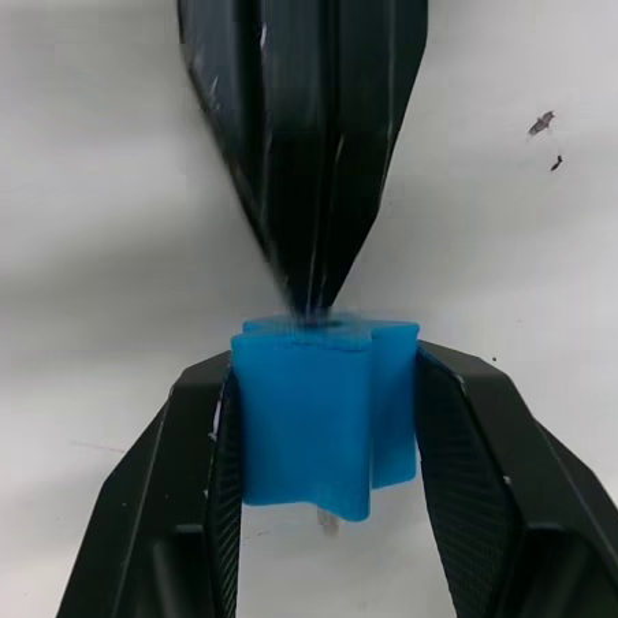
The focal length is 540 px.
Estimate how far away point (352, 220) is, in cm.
8.2
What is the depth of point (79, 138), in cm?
10.2
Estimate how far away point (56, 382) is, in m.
0.102
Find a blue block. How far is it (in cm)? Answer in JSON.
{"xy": [323, 417], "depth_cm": 8.2}
